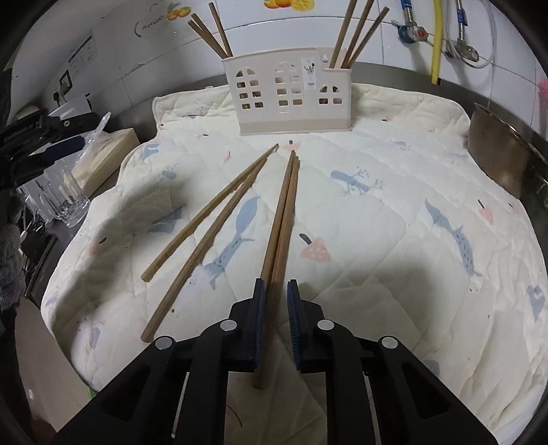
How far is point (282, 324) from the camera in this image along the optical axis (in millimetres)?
125

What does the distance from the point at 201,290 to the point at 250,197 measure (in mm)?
107

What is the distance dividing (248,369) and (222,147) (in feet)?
1.066

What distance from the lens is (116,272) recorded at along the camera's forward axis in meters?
0.173

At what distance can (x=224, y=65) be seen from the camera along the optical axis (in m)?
0.241

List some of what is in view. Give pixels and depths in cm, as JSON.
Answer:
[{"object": "quilted cloth", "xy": [376, 205], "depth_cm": 18.1}, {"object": "utensil holder", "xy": [285, 99], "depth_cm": 27.4}]

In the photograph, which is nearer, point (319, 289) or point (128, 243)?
point (319, 289)

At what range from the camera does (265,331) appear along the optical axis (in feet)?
0.405

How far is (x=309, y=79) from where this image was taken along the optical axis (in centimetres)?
24.2

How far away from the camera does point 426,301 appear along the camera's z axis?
0.113m

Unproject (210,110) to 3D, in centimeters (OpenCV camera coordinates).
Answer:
(-13.9, -27.2, 39.7)

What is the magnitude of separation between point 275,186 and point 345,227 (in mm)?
90

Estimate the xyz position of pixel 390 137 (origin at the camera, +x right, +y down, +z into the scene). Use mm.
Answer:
(188, -153, 276)

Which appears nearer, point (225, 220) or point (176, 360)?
point (176, 360)

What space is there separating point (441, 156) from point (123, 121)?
2.519 feet

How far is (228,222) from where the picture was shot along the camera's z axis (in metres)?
0.195

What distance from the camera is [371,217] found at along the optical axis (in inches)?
6.80

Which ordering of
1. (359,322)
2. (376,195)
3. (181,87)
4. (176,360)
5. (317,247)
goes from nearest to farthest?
(176,360) → (359,322) → (317,247) → (376,195) → (181,87)
